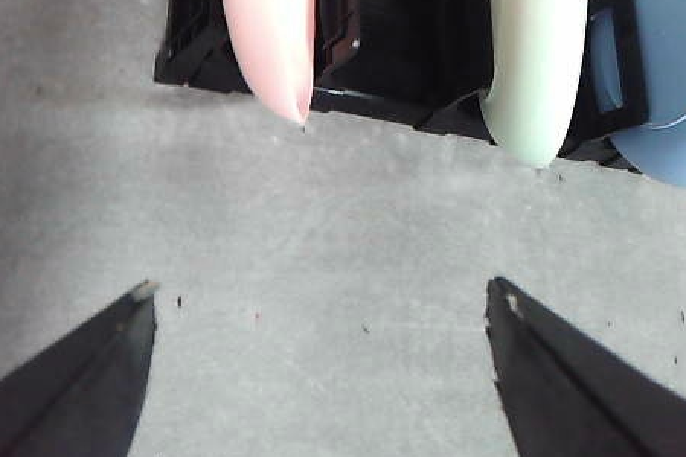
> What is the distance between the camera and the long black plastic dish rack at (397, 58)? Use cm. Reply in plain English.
Around 44.8cm.
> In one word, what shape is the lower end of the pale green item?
Rounded
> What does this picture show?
A gripper's two dark fingers are over a grey surface, with pink, pale green and blue items in a black rack-like holder at the top.
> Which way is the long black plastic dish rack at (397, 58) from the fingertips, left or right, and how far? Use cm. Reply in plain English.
4.7cm to the right, more or less.
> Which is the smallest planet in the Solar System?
Mercury
